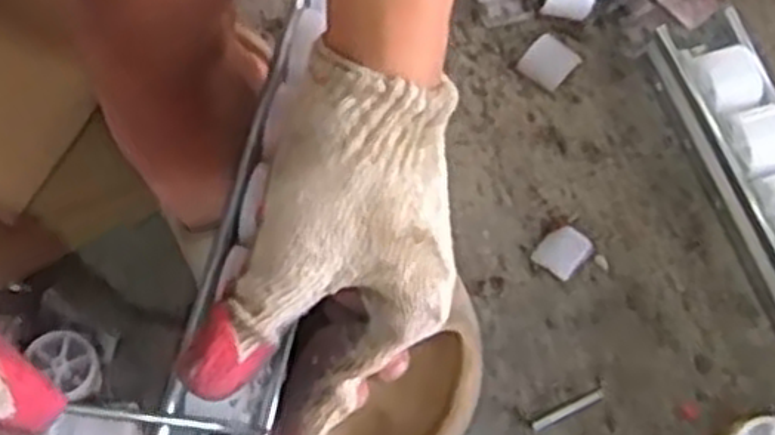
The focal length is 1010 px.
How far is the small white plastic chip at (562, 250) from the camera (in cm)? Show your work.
Edges: (577, 229), (541, 268)
Real span ~ 2.7 cm
Span in the image = sqrt((577 - 541)**2 + (268 - 229)**2) = 53 px
Distance = focal length * real span / span in the image = 1010 * 2.7 / 53 = 51.5 cm
